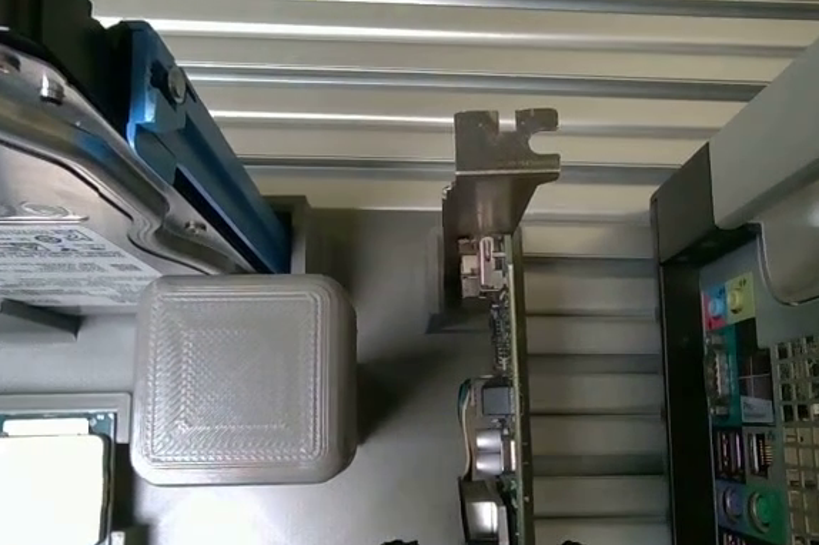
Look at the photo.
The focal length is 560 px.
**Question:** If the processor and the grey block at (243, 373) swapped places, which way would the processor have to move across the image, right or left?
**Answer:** Right.

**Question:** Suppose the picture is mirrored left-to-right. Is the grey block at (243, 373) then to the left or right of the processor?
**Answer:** Left.

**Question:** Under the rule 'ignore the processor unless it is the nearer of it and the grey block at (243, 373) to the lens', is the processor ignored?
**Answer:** Yes.

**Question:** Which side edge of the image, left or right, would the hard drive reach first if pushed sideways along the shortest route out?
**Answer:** Left.

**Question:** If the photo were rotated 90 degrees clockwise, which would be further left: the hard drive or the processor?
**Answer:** The processor.

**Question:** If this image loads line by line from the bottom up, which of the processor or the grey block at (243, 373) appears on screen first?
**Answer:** The processor.

